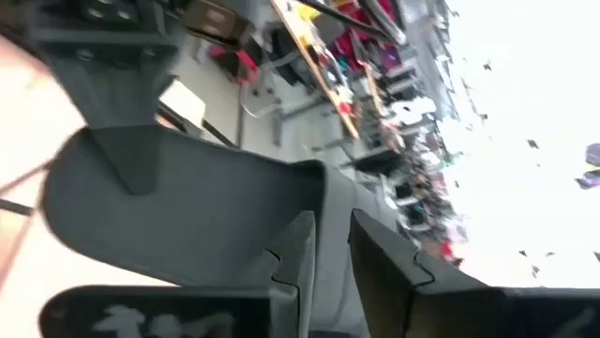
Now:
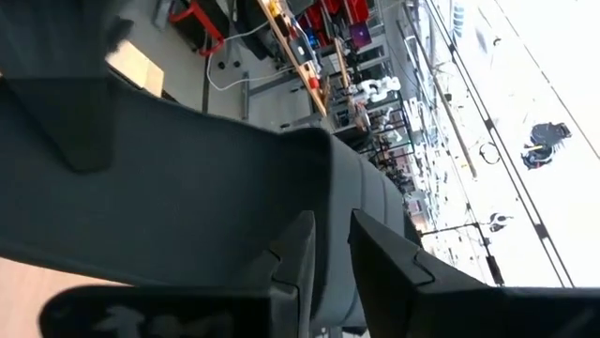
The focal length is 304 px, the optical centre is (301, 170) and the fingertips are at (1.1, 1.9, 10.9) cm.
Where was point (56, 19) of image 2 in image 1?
[124, 84]
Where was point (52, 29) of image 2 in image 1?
[120, 91]
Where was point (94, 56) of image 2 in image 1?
[147, 109]
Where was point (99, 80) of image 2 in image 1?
[151, 126]
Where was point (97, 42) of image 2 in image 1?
[150, 99]
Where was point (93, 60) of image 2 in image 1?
[147, 112]
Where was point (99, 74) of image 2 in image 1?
[151, 122]
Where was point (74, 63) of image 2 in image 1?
[134, 115]
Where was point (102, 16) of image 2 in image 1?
[154, 81]
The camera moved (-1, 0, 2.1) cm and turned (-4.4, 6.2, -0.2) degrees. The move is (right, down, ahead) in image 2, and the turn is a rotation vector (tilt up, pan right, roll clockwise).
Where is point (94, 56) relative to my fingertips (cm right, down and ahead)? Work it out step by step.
Same point in image 1: (147, 109)
Lens distortion: small, but there's too little parallax to triangulate reliably
Estimated depth: about 11.8 cm
Right of the camera = (x - centre x) * depth / focal length = (94 - 301) * 11.8 / 304 = -8.0 cm
Down from the camera = (y - centre y) * depth / focal length = (56 - 170) * 11.8 / 304 = -4.4 cm
From the fingertips = (right, down, depth) - fingertips = (-8.0, -4.4, 11.8) - (1.1, 1.9, 10.9) = (-9.1, -6.3, 0.9) cm
Between the fingers? no
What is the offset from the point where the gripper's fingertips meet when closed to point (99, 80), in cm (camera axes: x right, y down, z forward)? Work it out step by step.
Same point in image 1: (151, 126)
Lens distortion: small, but there's too little parallax to triangulate reliably
Estimated depth: about 12.0 cm
Right of the camera = (x - centre x) * depth / focal length = (99 - 301) * 12.0 / 304 = -8.0 cm
Down from the camera = (y - centre y) * depth / focal length = (80 - 170) * 12.0 / 304 = -3.6 cm
From the fingertips = (right, down, depth) - fingertips = (-8.0, -3.6, 12.0) - (1.1, 1.9, 10.9) = (-9.1, -5.5, 1.1) cm
Between the fingers? no
